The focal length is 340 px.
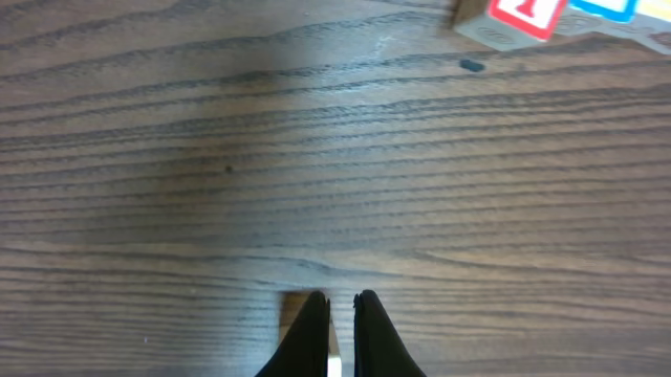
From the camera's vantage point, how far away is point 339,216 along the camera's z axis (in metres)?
0.176

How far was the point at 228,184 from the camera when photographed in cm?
16.4

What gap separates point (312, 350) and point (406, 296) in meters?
0.141

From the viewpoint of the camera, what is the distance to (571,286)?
0.209 metres

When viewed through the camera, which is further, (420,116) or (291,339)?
(420,116)

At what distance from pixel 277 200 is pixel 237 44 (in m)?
0.074

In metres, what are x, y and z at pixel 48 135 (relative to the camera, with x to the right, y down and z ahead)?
(-0.127, -0.024, 0.148)

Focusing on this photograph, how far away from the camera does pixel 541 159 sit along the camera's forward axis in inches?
7.23

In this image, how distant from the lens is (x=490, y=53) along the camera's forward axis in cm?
16.5

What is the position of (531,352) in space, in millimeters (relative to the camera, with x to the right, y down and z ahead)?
(125, 106, 218)

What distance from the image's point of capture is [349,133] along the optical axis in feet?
0.545

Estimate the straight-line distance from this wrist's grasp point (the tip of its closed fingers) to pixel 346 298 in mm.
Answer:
98

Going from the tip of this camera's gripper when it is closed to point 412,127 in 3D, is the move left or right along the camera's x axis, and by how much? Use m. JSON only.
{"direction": "right", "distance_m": 0.038}

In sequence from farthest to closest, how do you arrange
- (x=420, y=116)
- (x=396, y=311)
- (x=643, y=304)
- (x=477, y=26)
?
(x=643, y=304), (x=396, y=311), (x=420, y=116), (x=477, y=26)

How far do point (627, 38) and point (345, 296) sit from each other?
200 millimetres

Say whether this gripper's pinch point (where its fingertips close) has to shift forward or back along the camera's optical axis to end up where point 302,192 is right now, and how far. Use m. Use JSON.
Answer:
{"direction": "forward", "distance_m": 0.075}

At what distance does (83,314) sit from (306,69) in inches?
6.50

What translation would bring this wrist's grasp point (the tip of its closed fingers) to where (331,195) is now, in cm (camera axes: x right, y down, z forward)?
(-0.2, -3.1, 7.7)

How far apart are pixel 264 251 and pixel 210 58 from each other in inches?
3.76

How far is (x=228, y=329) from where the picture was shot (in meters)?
0.183

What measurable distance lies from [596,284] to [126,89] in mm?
282

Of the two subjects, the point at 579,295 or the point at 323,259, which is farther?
the point at 579,295

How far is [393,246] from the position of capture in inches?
7.27

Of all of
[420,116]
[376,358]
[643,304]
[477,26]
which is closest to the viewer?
[376,358]

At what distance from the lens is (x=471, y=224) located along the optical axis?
0.188 metres

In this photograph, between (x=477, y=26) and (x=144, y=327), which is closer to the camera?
(x=477, y=26)

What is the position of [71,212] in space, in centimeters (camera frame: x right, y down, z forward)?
(-12.4, 1.1, 15.7)
